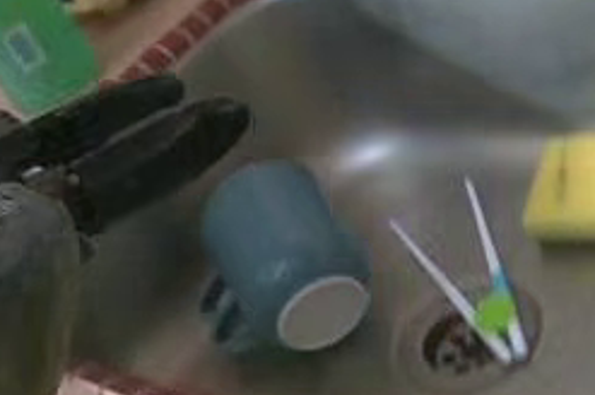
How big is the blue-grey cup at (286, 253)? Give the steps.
Physical size ≈ 12.0 cm
Edge pixels: (282, 159), (291, 349)
Size in pixels = √((291 − 282)² + (349 − 159)²) = 190 px
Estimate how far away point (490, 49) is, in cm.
58.0
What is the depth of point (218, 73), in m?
0.628
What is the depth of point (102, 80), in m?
0.597
